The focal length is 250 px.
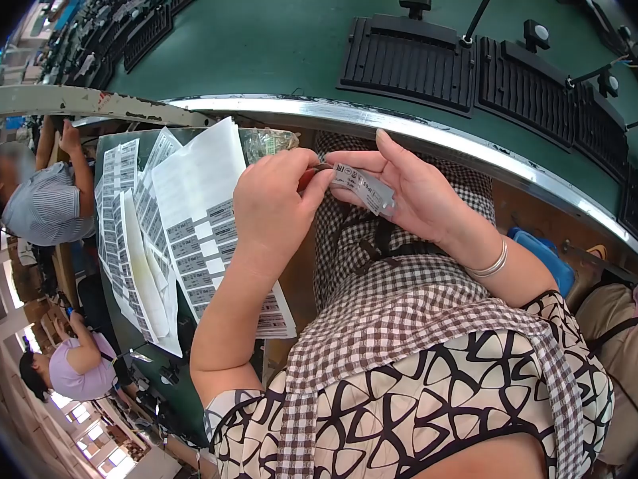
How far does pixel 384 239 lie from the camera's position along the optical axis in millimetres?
353

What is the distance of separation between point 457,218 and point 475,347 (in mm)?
114

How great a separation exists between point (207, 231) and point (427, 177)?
297 mm

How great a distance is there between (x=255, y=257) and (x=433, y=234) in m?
0.171

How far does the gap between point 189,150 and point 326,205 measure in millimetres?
272

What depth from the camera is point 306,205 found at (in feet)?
0.743

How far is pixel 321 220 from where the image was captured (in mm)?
482

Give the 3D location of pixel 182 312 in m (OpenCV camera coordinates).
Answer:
(-0.256, 0.137, 0.392)

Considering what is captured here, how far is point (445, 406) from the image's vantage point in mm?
132

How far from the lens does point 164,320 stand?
0.389 meters

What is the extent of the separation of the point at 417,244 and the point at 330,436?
0.266m

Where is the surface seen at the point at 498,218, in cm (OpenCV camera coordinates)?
(89.1, -10.6, 97.6)

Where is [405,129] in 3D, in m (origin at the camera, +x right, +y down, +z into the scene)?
(0.107, -0.137, 0.270)

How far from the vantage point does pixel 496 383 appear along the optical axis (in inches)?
5.03

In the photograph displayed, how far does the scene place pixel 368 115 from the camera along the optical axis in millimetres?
276

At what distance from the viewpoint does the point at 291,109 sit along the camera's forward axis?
0.984 ft

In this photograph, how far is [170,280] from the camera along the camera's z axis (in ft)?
1.277
